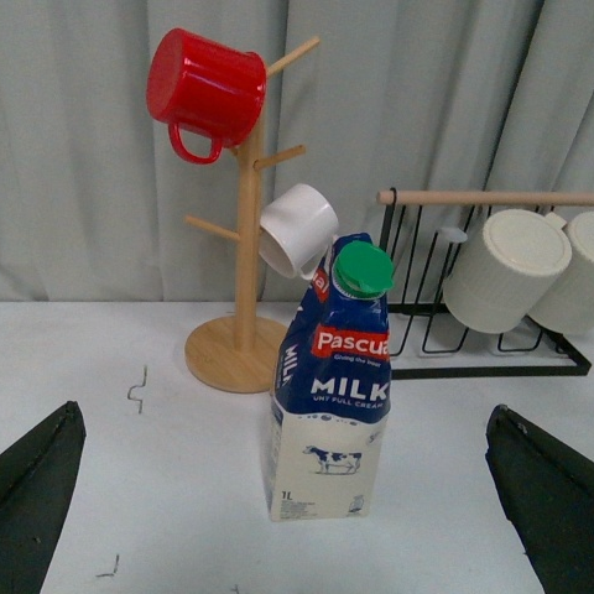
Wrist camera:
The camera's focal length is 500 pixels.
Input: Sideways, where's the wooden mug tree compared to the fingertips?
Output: left: 0.006 m
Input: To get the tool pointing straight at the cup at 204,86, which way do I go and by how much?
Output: left: 0.027 m, up: 0.029 m
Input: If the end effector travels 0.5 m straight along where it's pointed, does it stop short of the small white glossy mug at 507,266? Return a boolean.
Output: false
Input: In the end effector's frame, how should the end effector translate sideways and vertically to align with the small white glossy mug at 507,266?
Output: right: 0.224 m, down: 0.109 m
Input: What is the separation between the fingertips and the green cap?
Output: 0.179 m
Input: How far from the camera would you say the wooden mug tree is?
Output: 0.526 m
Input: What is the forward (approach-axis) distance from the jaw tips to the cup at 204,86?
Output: 0.302 m
